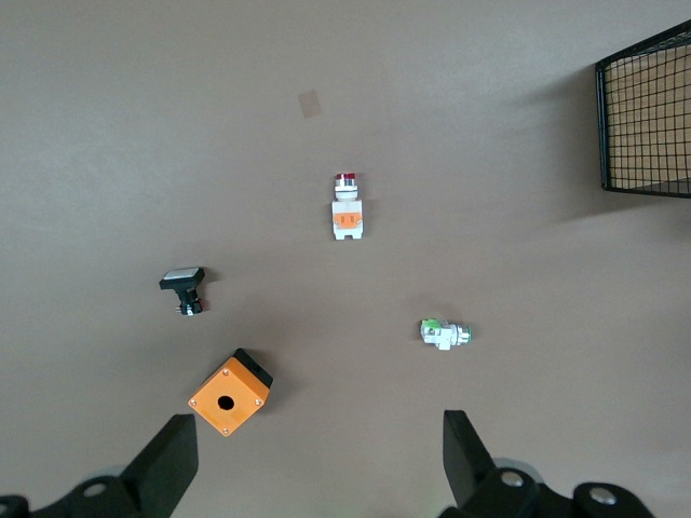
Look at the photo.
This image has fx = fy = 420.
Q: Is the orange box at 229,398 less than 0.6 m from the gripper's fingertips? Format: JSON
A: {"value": true}
